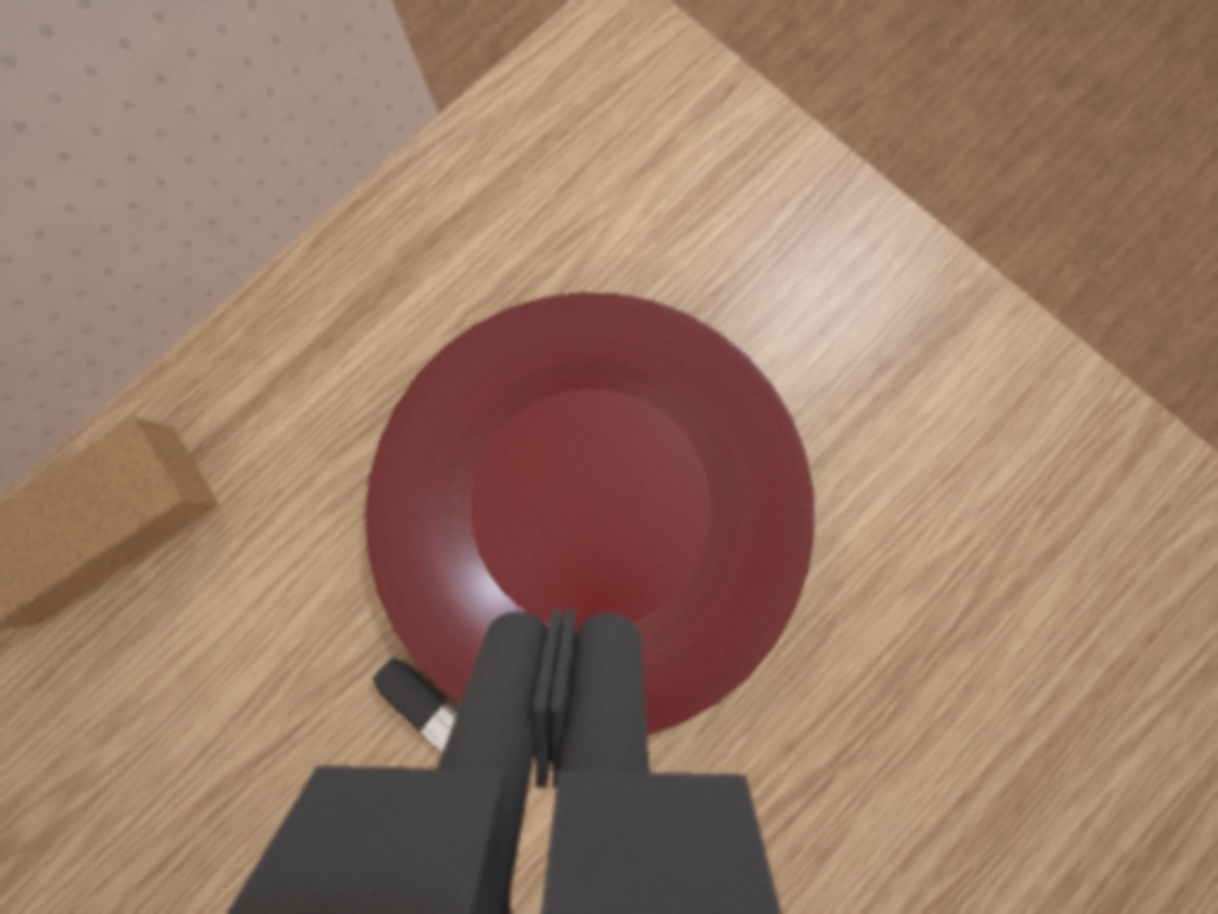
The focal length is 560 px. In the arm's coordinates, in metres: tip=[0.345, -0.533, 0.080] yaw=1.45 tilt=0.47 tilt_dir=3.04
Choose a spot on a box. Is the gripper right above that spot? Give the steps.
Box: pixel (93, 517)
Spot straight below the gripper: (589, 595)
Offset right in the picture ~ -0.194 m
Offset up in the picture ~ 0.028 m
Picture right, in the arm's axes = (cos(yaw), sin(yaw)) = (cos(1.45), sin(1.45)) = (0.121, 0.993)
Picture up, in the arm's axes = (-sin(yaw), cos(yaw)) = (-0.993, 0.121)
Move = offset right * picture right + offset up * picture up = -0.194 * (0.121, 0.993) + 0.028 * (-0.993, 0.121) = (-0.051, -0.189) m
Goal = tip + move = (0.345, -0.533) + (-0.051, -0.189) = (0.294, -0.722) m
Length of the move = sqrt((-0.051)**2 + (-0.189)**2) = 0.196 m
Lined up (within 0.02 m)? 0.196 >= 0.02, so no
